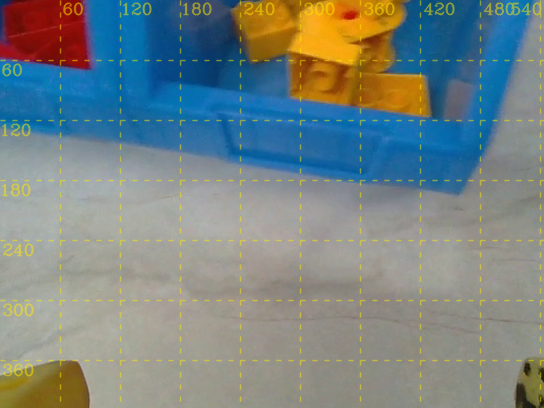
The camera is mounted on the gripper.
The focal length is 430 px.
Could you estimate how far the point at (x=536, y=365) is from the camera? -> approximately 0.083 metres
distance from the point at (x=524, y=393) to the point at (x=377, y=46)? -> approximately 0.212 metres
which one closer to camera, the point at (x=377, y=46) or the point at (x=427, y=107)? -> the point at (x=427, y=107)
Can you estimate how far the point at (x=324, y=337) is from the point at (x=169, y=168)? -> approximately 0.122 metres
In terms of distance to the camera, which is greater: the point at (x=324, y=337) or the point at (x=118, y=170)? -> the point at (x=118, y=170)
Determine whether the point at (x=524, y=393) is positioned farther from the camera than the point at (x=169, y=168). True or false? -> false
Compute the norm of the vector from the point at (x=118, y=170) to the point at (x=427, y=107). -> approximately 0.167 metres
